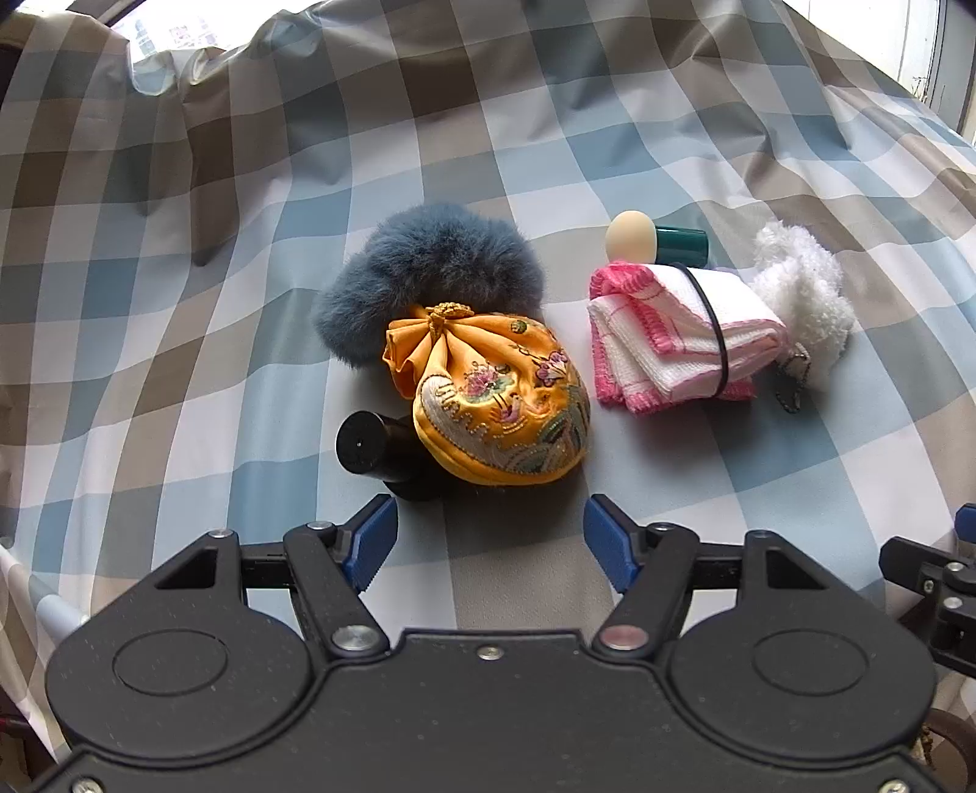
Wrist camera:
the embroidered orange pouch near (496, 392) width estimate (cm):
6.2
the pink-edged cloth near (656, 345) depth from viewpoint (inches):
6.5
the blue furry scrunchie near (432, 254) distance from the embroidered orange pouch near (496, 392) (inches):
2.7
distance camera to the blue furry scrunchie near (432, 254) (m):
0.181
